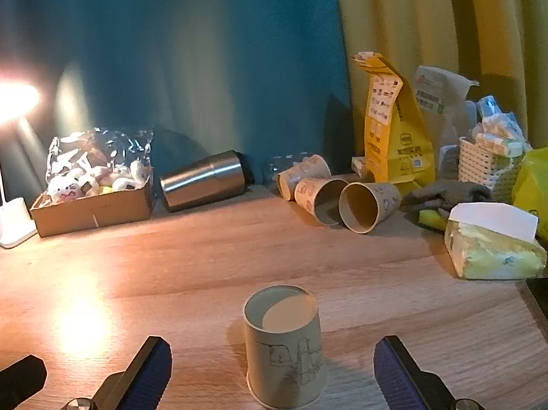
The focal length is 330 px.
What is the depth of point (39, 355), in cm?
29.8
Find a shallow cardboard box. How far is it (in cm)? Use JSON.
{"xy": [94, 211], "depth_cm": 56.0}
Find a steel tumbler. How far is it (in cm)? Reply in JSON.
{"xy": [205, 181], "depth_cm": 59.8}
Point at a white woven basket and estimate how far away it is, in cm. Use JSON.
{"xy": [491, 168], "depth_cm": 42.2}
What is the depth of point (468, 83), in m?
0.442
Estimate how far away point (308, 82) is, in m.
0.621
